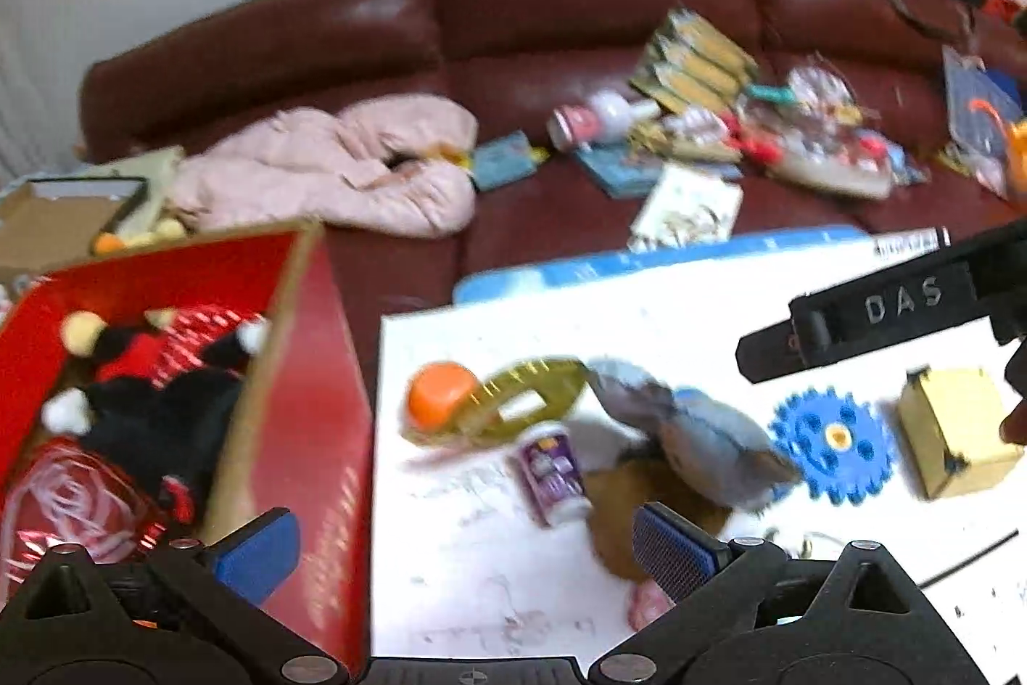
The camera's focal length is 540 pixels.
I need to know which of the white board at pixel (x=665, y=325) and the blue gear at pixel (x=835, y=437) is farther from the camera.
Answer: the white board
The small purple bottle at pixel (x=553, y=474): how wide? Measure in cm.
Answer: 4.0 centimetres
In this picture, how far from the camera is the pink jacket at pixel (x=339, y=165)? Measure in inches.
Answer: 34.2 inches
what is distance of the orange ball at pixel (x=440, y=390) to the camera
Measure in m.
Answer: 0.444 metres
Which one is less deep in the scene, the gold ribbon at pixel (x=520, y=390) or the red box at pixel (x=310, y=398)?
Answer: the red box
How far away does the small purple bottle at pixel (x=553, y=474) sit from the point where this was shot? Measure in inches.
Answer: 15.0 inches
